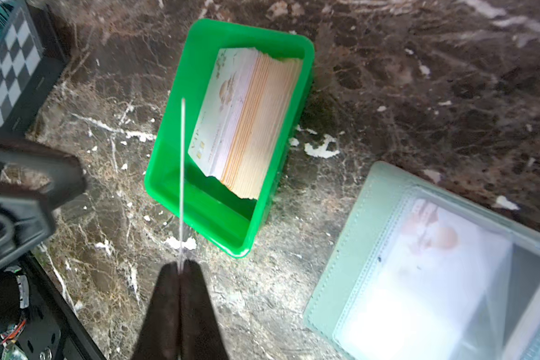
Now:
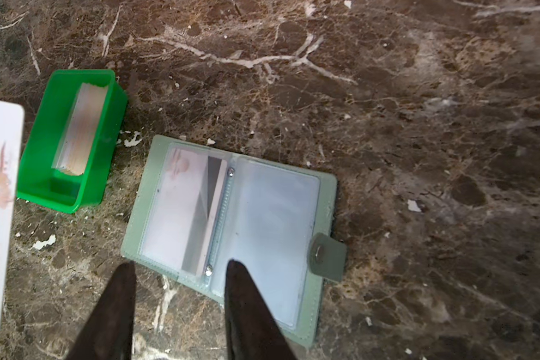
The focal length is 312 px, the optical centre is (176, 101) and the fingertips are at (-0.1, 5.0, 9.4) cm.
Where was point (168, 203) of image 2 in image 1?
[403, 290]
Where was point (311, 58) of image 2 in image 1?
out of view
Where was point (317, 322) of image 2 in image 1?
out of view
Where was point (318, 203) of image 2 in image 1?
out of view
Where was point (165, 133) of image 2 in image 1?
[392, 156]
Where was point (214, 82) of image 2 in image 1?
[530, 84]
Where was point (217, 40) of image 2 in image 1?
out of view
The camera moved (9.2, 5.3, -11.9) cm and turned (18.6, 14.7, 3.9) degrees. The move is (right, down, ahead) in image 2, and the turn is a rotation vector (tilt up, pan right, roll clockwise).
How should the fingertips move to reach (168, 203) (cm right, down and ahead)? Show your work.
In image 1: (403, 290)
Lens distortion: small
Without the rotation = (403, 290) rotated by (-18.6, -14.7, -3.9) degrees = (356, 399)
Parallax in y = 399 - 203 = 196 px
Pixels from centre = 399 - 101 = 298 px
Depth = (focal length · move down - pixels from centre · move ahead) / parallax = (312 · 5.3 - 298 · (-11.9)) / 196 = (1653.6 - (-3546.2)) / 196 = 5199.8 / 196 = 26.5 cm
Right of the camera ≈ -0.7 cm
Down from the camera ≈ 8.1 cm
Offset = (right, down, depth) - fingertips = (-0.7, 8.1, 26.5) - (-0.1, 5.0, 9.4) = (-0.6, 3.1, 17.1) cm
Between the fingers? no
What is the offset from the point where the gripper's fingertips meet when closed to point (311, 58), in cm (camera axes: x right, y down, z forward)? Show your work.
In image 1: out of view, so can't triangulate
Depth ≈ 26.8 cm
Right of the camera ≈ 11.6 cm
Down from the camera ≈ -3.4 cm
Offset = (right, down, depth) - fingertips = (11.6, -3.4, 26.8) - (-0.1, 5.0, 9.4) = (11.7, -8.4, 17.4) cm
Between the fingers? no
